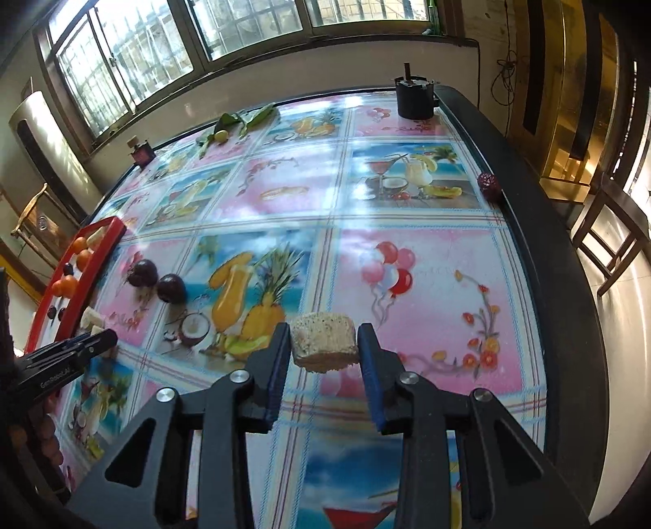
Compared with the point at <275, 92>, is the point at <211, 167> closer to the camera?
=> Yes
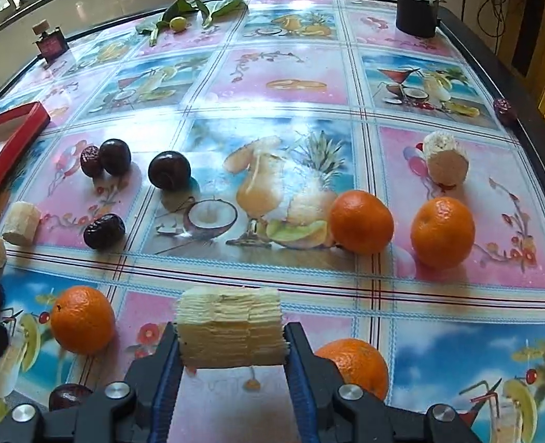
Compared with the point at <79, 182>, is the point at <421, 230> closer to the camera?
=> Yes
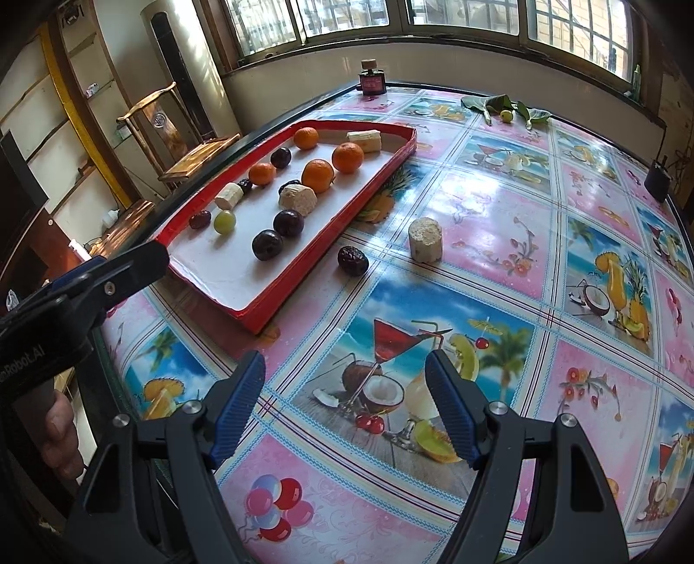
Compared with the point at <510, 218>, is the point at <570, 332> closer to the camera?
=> Yes
